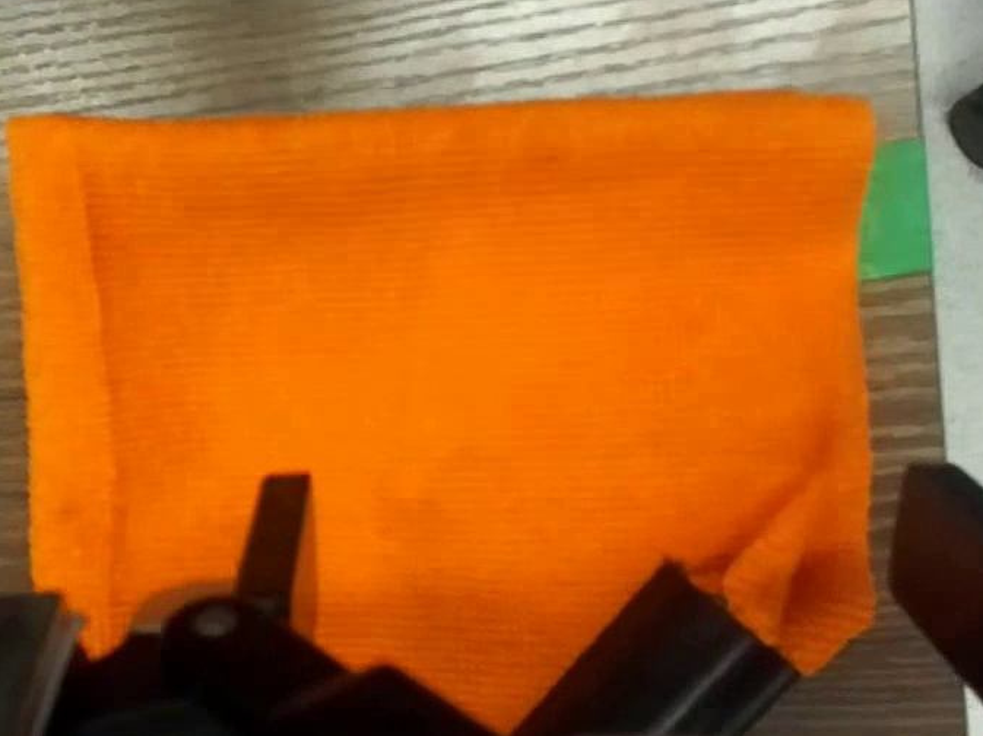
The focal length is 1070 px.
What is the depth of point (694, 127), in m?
0.192
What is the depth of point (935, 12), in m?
0.867
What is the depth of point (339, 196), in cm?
19.7
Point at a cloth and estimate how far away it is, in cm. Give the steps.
Position in the image: (492, 314)
Opposite edges: (29, 432), (865, 404)
Apparent size = sqrt((865 - 29)^2 + (432 - 404)^2) = 836 px
Real size: about 15.5 cm
Distance = focal length * real size / apparent size = 1070 * 15.5 / 836 = 19.8 cm
